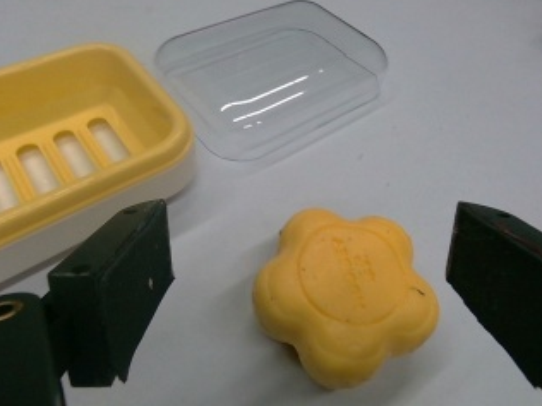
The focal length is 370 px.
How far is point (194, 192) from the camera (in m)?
0.18
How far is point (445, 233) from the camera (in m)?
0.18
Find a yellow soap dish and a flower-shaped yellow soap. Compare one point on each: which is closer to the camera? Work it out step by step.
Yellow soap dish: pixel (52, 143), depth: about 18.4 cm
Flower-shaped yellow soap: pixel (343, 300), depth: about 12.1 cm
Depths: 12.1 < 18.4
Closer: flower-shaped yellow soap
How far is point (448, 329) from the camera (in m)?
0.15
